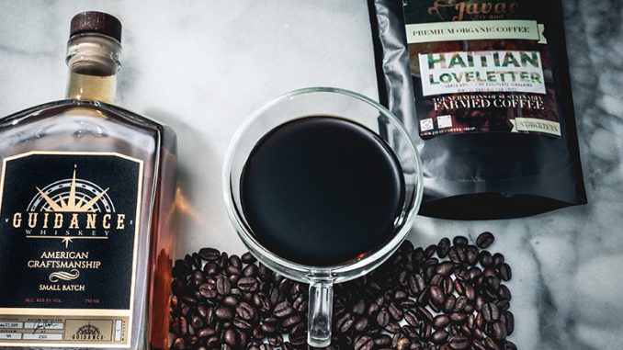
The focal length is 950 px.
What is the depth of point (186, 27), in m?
0.711
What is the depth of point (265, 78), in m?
0.705
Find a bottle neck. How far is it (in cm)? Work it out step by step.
Pixel: (93, 67)
Edges: (92, 99), (93, 34)
Size in pixels = √((93 − 92)² + (99 − 34)²) = 65 px
Physical size ≈ 4.3 cm
Distance = focal length × physical size ÷ size in pixels = 950 × 4.3 ÷ 65 = 62.8 cm
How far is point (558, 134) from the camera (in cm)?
66.4
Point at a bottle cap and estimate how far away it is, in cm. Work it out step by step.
Pixel: (96, 24)
Edges: (72, 21), (120, 28)
Size in pixels = √((120 − 72)² + (28 − 21)²) = 49 px
Physical size ≈ 3.2 cm
Distance = focal length × physical size ÷ size in pixels = 950 × 3.2 ÷ 49 = 62.0 cm
